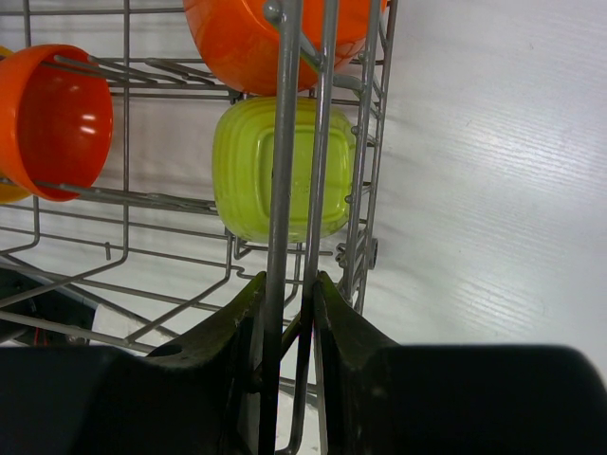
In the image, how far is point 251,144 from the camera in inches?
8.16

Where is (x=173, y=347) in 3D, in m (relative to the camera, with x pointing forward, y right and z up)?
(0.077, -0.027, -0.024)

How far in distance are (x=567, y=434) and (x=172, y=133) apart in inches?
14.18

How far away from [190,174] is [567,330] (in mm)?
345

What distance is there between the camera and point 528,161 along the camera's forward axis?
279mm

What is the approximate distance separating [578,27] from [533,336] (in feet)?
0.758

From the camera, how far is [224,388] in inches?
2.95

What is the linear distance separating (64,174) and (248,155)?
0.565 ft

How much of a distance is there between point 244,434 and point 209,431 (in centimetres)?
3.6

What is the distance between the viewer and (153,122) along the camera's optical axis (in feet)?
1.137

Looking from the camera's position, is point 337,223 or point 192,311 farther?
point 192,311

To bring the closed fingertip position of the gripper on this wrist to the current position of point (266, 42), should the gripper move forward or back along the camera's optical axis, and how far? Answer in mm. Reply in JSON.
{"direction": "forward", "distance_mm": 26}

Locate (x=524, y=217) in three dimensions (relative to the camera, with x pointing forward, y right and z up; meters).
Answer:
(0.288, 0.169, 0.010)

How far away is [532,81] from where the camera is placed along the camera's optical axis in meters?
0.269

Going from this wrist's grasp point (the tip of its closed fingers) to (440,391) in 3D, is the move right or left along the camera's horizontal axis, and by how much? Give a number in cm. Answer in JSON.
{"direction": "right", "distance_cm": 1.7}

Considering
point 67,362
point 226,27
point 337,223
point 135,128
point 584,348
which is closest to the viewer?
point 67,362

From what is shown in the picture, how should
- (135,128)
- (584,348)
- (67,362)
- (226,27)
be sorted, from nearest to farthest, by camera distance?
1. (67,362)
2. (226,27)
3. (584,348)
4. (135,128)

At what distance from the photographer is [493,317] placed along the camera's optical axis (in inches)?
12.09

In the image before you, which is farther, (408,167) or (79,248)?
(79,248)

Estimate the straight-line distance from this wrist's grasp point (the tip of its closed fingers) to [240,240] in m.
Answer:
0.204

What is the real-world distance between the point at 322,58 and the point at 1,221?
472 mm

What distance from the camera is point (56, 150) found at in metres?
0.284

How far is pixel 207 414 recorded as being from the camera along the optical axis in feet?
0.206

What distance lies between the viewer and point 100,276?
41.0 cm

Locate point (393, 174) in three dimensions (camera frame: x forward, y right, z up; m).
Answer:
(0.307, 0.072, 0.045)

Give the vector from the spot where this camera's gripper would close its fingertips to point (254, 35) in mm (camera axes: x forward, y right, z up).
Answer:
(25, -19, 110)
